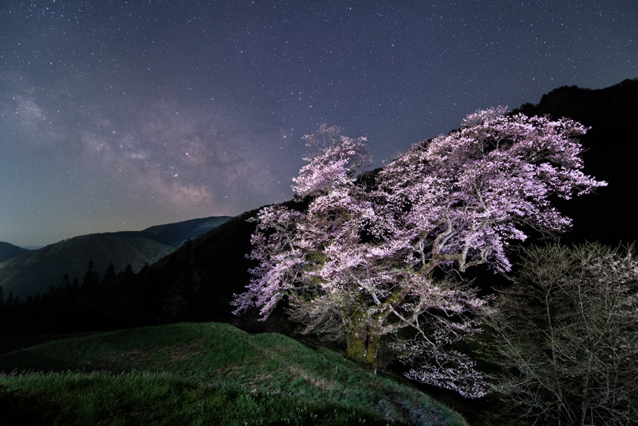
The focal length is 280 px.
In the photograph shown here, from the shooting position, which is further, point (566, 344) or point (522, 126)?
point (522, 126)

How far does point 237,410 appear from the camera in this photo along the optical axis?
204 inches

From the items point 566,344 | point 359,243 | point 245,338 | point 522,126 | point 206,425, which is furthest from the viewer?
point 359,243

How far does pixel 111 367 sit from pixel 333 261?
10.4 meters

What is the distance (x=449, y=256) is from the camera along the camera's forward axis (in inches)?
560

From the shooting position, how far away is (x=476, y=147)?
14.6 metres

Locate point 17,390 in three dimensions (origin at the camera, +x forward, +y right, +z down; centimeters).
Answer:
(465, -505, 298)

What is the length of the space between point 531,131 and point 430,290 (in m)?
8.76

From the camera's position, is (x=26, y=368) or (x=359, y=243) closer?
(x=26, y=368)

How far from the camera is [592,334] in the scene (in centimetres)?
1042

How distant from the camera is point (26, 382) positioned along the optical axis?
5523mm

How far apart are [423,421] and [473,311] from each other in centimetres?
681

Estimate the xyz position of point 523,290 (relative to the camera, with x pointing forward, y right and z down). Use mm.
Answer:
(16922, 12490, 4753)

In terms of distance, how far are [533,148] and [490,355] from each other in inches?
410

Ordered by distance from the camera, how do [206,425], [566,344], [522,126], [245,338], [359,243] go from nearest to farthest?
1. [206,425]
2. [566,344]
3. [522,126]
4. [245,338]
5. [359,243]

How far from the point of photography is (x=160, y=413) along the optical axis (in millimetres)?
4945

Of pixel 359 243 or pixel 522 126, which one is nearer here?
pixel 522 126

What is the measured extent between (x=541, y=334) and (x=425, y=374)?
6.22 metres

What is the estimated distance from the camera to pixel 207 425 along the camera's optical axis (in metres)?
4.62

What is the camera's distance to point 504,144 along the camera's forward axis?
14.1m

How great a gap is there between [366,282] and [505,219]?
28.4 ft

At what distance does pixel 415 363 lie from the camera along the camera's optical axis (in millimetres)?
21984

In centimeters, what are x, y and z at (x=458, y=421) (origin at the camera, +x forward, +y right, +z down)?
(988, 496, 743)
